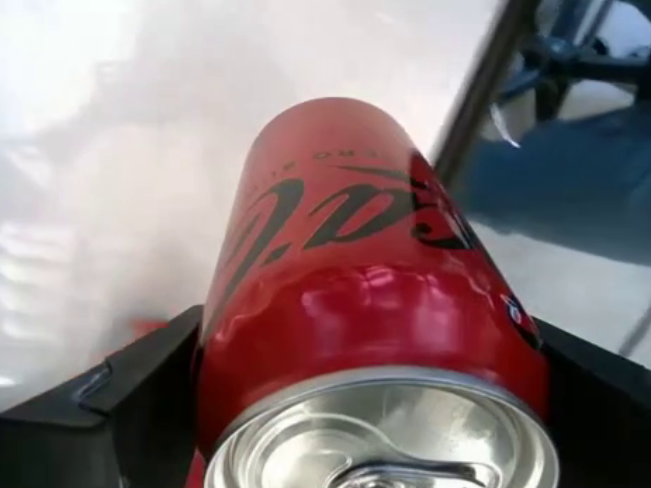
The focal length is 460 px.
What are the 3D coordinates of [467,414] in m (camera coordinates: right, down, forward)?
(0.022, 0.026, 0.071)

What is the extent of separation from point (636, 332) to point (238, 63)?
1.684 m

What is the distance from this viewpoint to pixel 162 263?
266 millimetres

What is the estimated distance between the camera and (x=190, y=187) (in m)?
0.251

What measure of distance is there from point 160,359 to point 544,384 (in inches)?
2.49

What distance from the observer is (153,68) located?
0.719 feet

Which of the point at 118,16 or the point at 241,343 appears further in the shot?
the point at 118,16

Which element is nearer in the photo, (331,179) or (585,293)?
(331,179)

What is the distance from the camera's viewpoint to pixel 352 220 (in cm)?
8.1

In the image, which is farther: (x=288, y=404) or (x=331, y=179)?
(x=331, y=179)

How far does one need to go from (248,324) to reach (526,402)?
44 mm

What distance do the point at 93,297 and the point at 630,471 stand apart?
0.878 ft

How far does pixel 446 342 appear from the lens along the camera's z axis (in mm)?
66

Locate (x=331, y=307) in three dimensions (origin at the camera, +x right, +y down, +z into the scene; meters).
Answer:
(0.001, 0.009, 0.067)

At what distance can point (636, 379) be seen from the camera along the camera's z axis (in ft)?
0.231

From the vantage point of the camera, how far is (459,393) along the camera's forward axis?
0.068 m

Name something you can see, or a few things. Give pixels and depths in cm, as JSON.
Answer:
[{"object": "red can", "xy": [370, 291], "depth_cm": 6.7}]

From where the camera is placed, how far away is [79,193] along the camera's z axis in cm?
23.4
